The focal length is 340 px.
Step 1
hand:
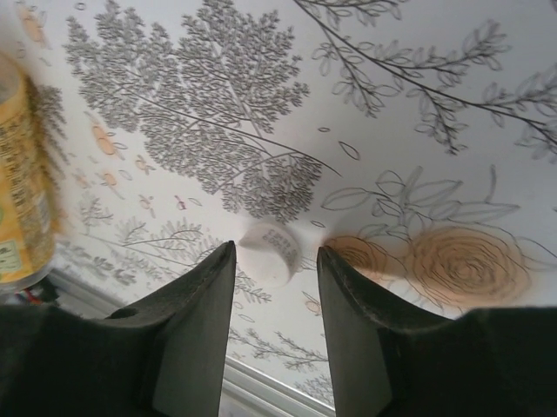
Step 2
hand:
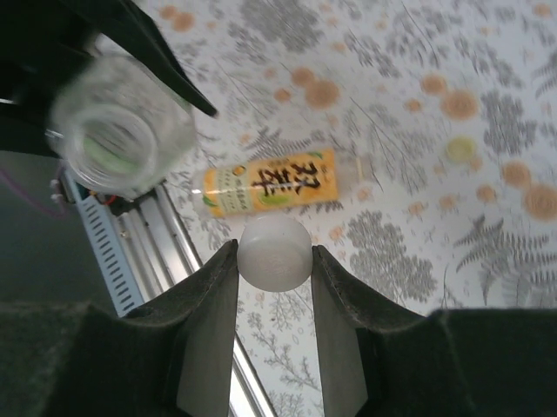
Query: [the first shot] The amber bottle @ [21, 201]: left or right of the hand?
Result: Left.
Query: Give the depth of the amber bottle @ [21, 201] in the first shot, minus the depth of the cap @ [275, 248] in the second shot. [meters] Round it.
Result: 0.07 meters.
